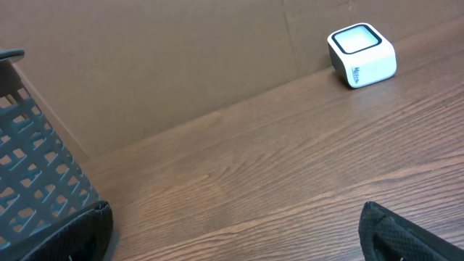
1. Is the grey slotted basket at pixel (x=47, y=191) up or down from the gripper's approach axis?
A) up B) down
B
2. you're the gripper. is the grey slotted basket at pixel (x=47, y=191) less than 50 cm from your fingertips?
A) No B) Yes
B
